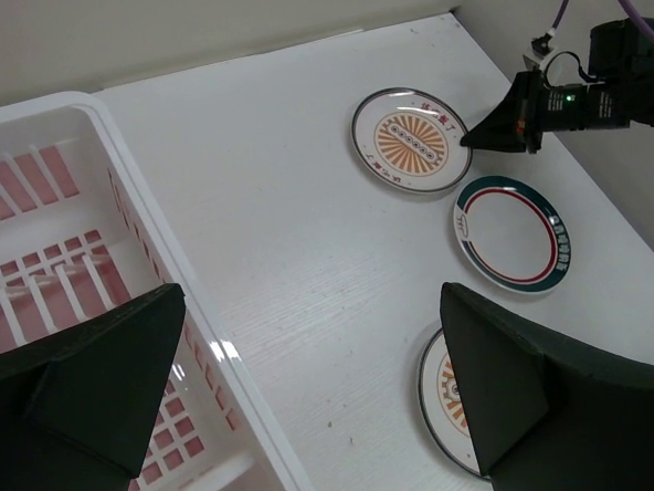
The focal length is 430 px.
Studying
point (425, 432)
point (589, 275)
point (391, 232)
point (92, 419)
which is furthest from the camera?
point (589, 275)

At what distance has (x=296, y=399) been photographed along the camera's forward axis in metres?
0.44

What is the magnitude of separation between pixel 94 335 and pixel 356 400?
0.40 metres

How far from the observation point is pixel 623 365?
7.6cm

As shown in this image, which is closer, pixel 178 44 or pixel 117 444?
pixel 117 444

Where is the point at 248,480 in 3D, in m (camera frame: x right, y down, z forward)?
(-0.065, 0.192, 0.352)

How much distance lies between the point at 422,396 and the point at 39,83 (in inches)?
22.47

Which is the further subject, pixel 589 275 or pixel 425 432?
pixel 589 275

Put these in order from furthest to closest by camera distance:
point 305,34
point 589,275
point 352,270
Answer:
point 305,34 > point 589,275 > point 352,270

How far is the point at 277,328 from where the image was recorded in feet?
1.54

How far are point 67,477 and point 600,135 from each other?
82.3 cm

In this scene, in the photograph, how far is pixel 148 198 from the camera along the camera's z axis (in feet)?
1.11

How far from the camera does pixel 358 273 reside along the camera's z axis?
1.706 ft

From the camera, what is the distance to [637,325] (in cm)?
58.6

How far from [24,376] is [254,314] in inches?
15.85

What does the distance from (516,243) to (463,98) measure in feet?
0.86

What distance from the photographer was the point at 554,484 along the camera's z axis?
78 mm

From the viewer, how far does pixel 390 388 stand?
0.47 meters

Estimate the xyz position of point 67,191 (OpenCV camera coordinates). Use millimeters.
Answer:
(-262, -54, 432)

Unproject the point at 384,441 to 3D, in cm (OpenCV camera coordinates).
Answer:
(6.0, 20.3, 44.6)

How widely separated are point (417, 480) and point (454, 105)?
1.758ft

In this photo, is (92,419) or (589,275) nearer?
(92,419)

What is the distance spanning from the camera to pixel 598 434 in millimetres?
62
